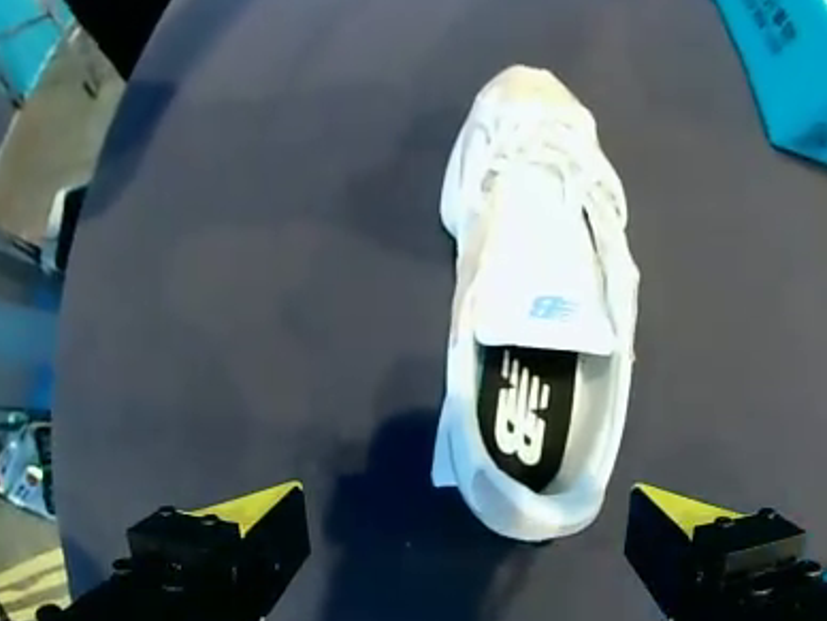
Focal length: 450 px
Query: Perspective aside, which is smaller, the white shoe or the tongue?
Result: tongue
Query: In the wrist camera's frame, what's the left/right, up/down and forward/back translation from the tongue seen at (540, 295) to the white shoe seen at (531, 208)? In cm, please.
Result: left by 0.1; up by 4.3; forward by 1.7
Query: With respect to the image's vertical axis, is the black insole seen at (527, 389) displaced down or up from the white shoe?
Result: down
